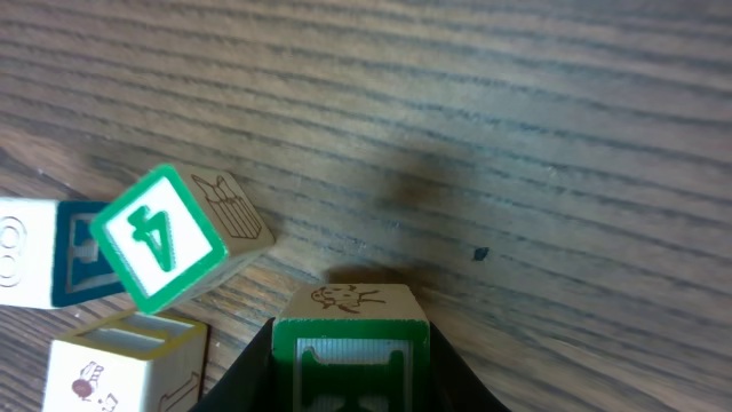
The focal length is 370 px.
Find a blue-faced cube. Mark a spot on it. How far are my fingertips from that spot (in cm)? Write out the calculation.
Where the fingertips would meet: at (361, 340), depth ≈ 9.5 cm
Blue-faced cube: at (57, 274), depth ≈ 9.9 cm
Forward = object depth − fingertip depth = 9.9 − 9.5 = 0.4 cm
Right of the fingertips ≈ -8.2 cm
Down from the fingertips ≈ -1.6 cm
Total distance = √(forward² + right² + down²) = √(0.4² + (-8.2)² + (-1.6)²) = 8.4 cm
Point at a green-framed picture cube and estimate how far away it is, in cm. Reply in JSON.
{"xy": [181, 232], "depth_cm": 9.2}
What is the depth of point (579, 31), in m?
0.11
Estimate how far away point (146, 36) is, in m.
0.13
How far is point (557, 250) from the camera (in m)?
0.11
